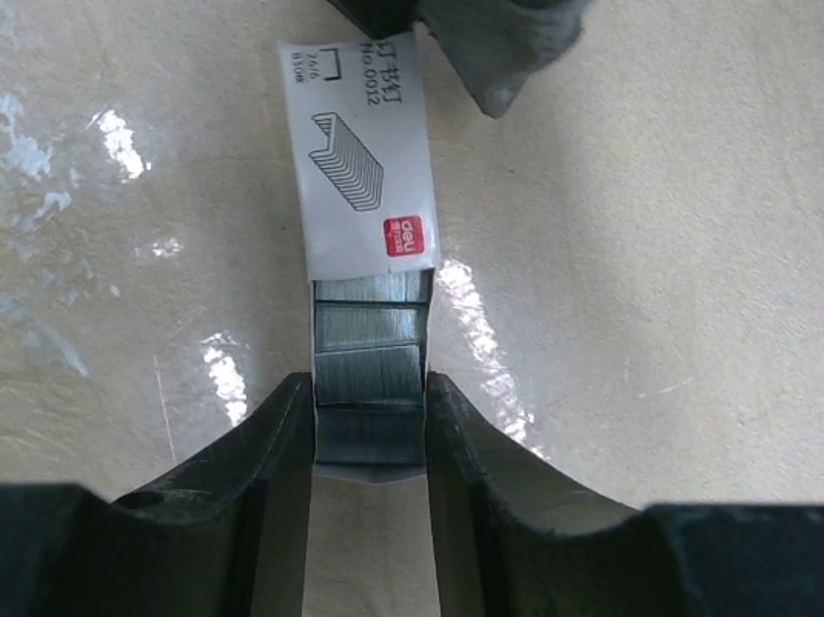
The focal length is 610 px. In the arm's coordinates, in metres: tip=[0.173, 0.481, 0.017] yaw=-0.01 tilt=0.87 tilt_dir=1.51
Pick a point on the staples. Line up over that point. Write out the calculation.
Staples: pixel (367, 342)
Where the gripper would land: (370, 386)
Gap right in the image ≈ -0.001 m
Gap up in the image ≈ 0.011 m
Image right, in the arm's axes = (cos(yaw), sin(yaw)) = (cos(-0.01), sin(-0.01)) = (1.000, -0.010)
Image up, in the arm's axes = (-sin(yaw), cos(yaw)) = (0.010, 1.000)
Move = gap right × image right + gap up × image up = -0.001 × (1.000, -0.010) + 0.011 × (0.010, 1.000) = (-0.001, 0.011) m
New position = tip + move = (0.173, 0.481) + (-0.001, 0.011) = (0.172, 0.492) m
Length of the move = √((-0.001)² + 0.011²) = 0.011 m
Already lined up (within 0.02 m)? 0.011 < 0.02, so yes
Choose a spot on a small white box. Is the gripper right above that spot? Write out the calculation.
Small white box: pixel (361, 151)
Where the gripper would land: (370, 386)
Gap right in the image ≈ -0.003 m
Gap up in the image ≈ 0.053 m
Image right, in the arm's axes = (cos(yaw), sin(yaw)) = (cos(-0.01), sin(-0.01)) = (1.000, -0.010)
Image up, in the arm's axes = (-sin(yaw), cos(yaw)) = (0.010, 1.000)
Move = gap right × image right + gap up × image up = -0.003 × (1.000, -0.010) + 0.053 × (0.010, 1.000) = (-0.002, 0.053) m
New position = tip + move = (0.173, 0.481) + (-0.002, 0.053) = (0.171, 0.534) m
Length of the move = √((-0.002)² + 0.053²) = 0.053 m
Lined up (within 0.02 m)? 0.053 ≥ 0.02, so no
